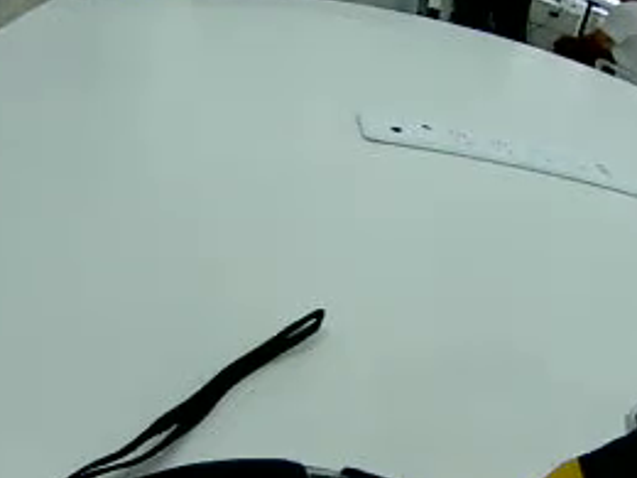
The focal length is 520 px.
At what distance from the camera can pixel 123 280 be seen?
246 millimetres

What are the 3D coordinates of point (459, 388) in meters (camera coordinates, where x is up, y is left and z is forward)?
(-0.067, -0.065, 0.226)

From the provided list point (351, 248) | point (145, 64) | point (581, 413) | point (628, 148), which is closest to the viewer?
point (581, 413)

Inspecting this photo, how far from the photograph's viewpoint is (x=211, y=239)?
0.926 ft

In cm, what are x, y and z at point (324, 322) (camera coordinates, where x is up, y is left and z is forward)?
(-3.9, -0.3, 24.5)

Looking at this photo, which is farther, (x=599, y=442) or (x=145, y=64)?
(x=145, y=64)

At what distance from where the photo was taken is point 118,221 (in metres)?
0.284

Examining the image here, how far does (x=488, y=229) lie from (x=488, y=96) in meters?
0.317

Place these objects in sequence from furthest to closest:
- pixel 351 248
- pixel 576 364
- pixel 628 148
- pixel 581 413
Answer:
pixel 628 148 > pixel 351 248 > pixel 576 364 > pixel 581 413

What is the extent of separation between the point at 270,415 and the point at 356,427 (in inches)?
1.39

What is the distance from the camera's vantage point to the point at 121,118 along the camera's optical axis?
0.391 meters

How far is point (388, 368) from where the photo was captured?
228 millimetres

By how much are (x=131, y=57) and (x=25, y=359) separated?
41.5 cm

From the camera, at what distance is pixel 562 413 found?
0.223 metres

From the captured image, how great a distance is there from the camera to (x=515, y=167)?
437 millimetres

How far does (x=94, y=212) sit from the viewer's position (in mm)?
287

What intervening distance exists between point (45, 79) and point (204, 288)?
0.346m

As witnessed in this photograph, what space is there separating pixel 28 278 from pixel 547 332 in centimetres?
28.0

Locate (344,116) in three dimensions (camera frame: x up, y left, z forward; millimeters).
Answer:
(108, -23, 451)

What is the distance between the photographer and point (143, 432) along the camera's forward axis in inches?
6.86

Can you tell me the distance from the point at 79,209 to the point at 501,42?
2.898 ft

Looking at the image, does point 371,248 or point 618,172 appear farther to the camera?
point 618,172
